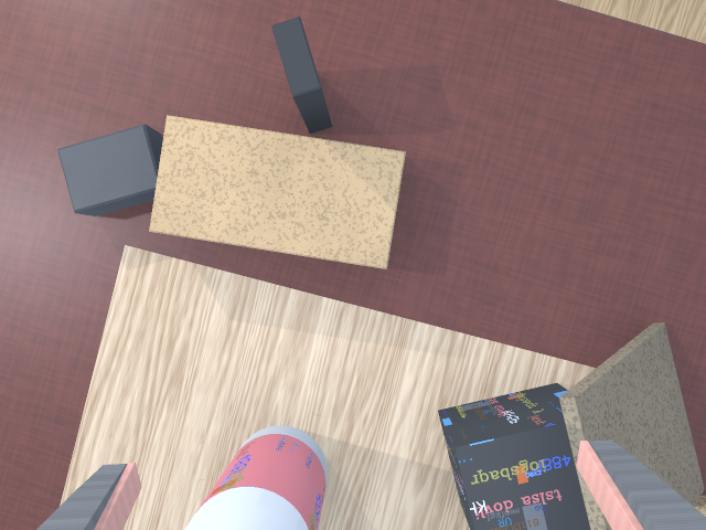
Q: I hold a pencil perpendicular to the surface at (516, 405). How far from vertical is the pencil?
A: approximately 90°
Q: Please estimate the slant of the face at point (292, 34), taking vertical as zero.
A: approximately 90°
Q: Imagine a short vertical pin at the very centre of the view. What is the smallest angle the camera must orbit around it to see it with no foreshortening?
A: approximately 88°
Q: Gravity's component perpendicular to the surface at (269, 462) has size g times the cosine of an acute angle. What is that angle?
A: approximately 90°
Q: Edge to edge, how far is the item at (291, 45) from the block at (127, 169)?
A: approximately 8.5cm
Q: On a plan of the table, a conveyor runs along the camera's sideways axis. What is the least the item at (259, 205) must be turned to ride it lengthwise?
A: approximately 9°
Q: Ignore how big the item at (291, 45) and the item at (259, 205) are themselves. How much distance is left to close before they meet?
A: approximately 0.9cm
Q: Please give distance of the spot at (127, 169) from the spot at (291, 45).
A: approximately 11.9cm
